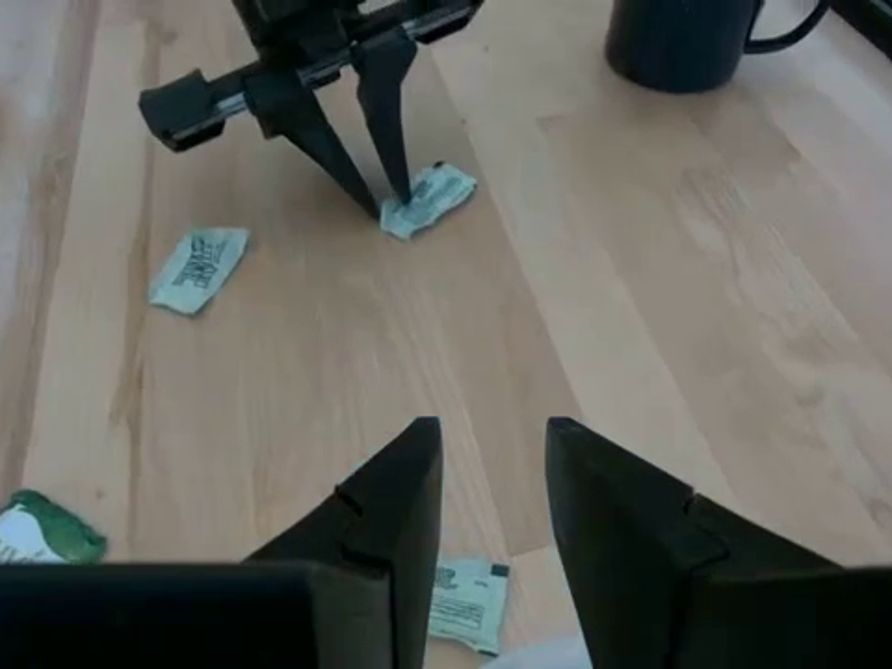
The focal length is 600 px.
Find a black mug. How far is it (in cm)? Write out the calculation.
Pixel: (679, 39)
Edge pixels: (606, 46), (790, 46)
Span in pixels = 790 − 606 = 184 px
Actual span ≈ 11.5 cm
Distance from the camera = focal length × actual span / span in pixels = 600 × 11.5 / 184 = 37.5 cm
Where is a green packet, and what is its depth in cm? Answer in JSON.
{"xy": [34, 536], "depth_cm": 22.4}
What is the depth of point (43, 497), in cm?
23.8
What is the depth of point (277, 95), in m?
0.282
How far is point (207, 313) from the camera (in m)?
0.290
